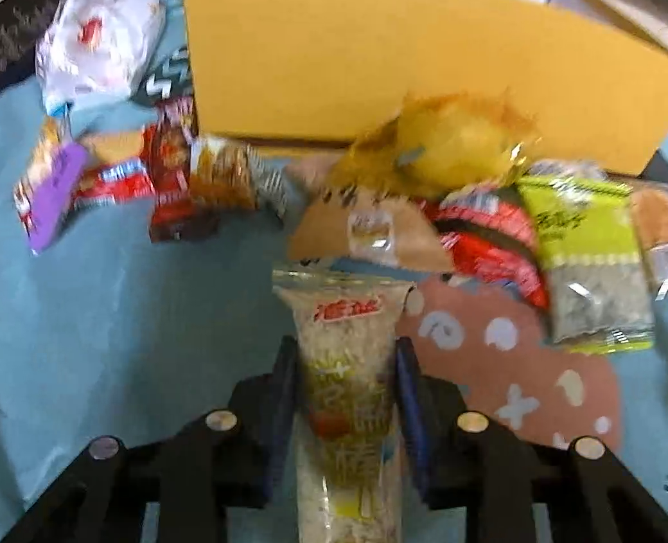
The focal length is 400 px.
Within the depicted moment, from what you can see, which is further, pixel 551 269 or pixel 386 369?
pixel 551 269

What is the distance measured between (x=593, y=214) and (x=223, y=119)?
0.218m

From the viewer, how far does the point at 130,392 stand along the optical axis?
143 mm

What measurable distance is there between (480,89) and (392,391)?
0.167 m

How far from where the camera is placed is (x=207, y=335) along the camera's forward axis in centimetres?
16.3

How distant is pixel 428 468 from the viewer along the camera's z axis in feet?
0.223

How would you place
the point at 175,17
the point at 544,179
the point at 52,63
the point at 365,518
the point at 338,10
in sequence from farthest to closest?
the point at 175,17
the point at 52,63
the point at 544,179
the point at 338,10
the point at 365,518

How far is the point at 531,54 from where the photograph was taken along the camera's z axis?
167 millimetres

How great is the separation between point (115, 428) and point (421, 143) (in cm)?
16.9

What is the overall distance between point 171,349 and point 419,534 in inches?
4.91

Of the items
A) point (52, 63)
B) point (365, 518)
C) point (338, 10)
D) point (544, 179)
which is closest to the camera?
point (365, 518)

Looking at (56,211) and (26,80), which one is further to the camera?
(26,80)

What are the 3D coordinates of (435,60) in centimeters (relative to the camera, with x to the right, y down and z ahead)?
(5.1, -10.7, 17.6)

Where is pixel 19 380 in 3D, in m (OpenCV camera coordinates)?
(-0.146, 0.053, 0.136)

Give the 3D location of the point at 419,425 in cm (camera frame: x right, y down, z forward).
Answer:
(1.8, 3.3, 7.9)

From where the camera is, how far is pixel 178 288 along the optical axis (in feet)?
0.576

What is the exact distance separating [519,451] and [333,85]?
7.38 inches

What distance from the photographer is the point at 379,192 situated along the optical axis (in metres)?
0.164

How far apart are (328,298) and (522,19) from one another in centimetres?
16.7

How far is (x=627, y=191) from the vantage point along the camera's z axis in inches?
7.48

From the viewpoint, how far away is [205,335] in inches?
6.41

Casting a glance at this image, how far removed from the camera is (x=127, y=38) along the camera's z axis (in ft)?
0.860

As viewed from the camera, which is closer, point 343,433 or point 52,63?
point 343,433
